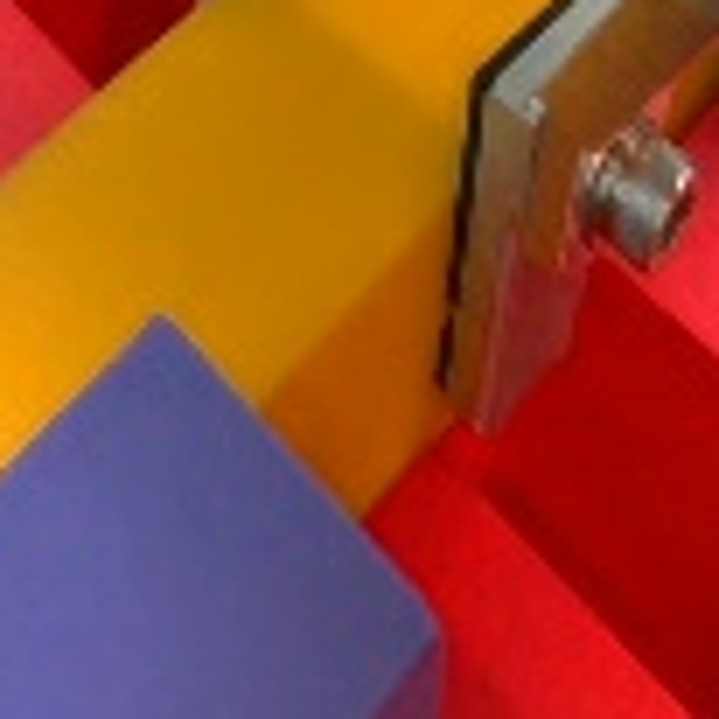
- Is point (143,296) nearer than 9 centimetres to the camera or not?
(a) Yes
(b) No
- (b)
- I'd like the distance from the camera to point (401,198).
(a) 5.9 centimetres
(b) 11.7 centimetres
(c) 23.3 centimetres
- (b)
- What's the depth of point (289,534) in this frame?
(a) 3.6 centimetres
(b) 7.6 centimetres
- (b)
- Depth of point (596,547) minus depth of point (317,624)?
(a) 11.5 centimetres
(b) 20.1 centimetres
- (a)
- What distance is point (408,464) from the camera at?
(a) 13.9 centimetres
(b) 7.5 centimetres
- (a)
